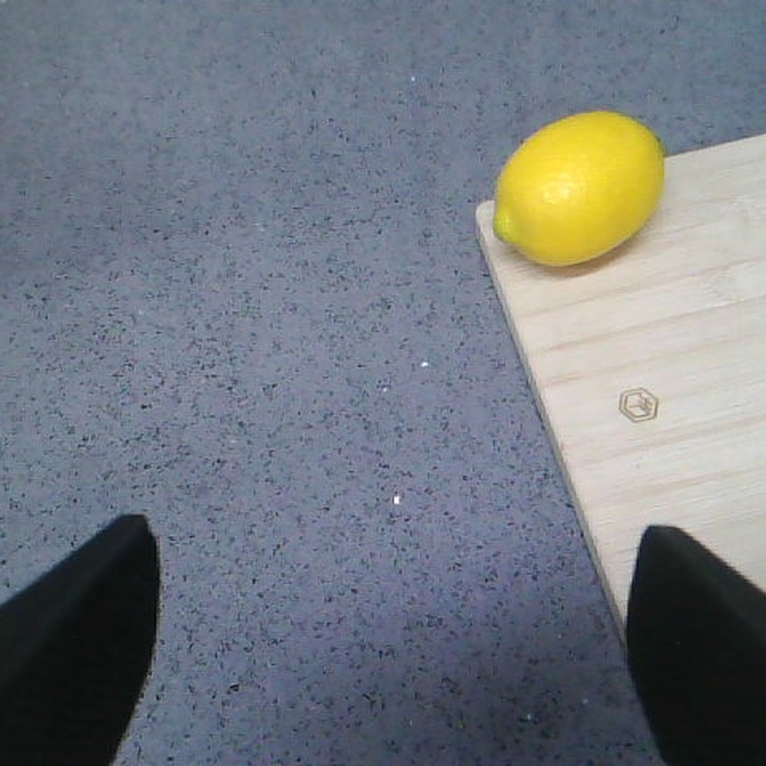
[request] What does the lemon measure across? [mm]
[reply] About 76 mm across.
